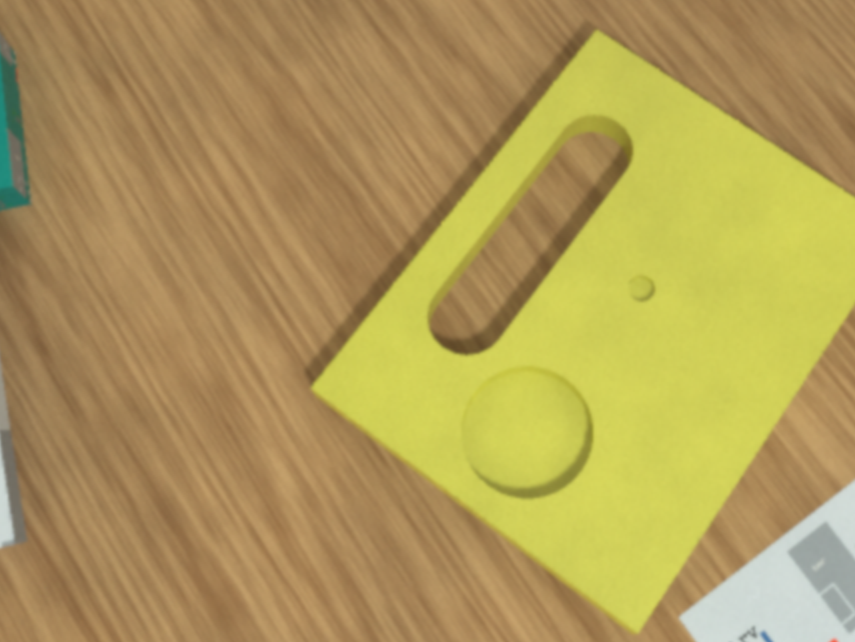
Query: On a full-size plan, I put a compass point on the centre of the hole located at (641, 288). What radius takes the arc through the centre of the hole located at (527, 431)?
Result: 0.058 m
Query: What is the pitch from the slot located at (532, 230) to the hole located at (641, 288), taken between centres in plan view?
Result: 0.039 m
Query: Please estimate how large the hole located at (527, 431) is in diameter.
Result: 0.041 m
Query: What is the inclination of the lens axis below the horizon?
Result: 75°
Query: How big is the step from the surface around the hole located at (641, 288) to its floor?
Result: 0.003 m
